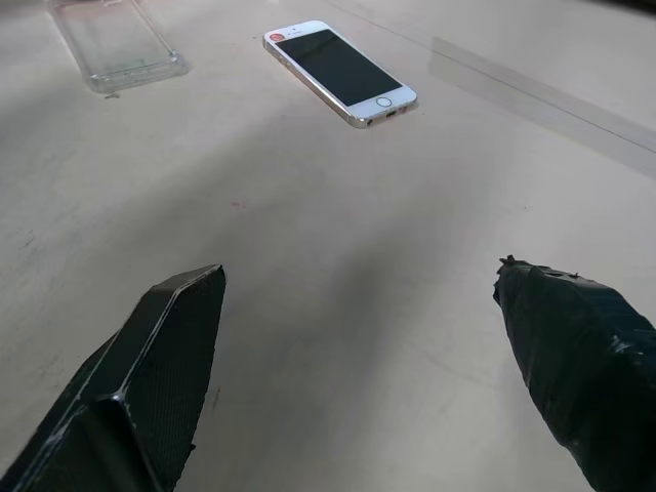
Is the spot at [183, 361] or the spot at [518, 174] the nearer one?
The spot at [183, 361].
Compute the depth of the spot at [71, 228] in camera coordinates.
190 millimeters.
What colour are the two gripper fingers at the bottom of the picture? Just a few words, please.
Both are black.
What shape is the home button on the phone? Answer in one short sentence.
The home button is round.
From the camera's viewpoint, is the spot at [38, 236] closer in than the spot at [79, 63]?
Yes.
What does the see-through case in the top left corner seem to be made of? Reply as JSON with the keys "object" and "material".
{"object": "see-through case", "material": "clear plastic"}
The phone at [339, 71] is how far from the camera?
288 millimeters.
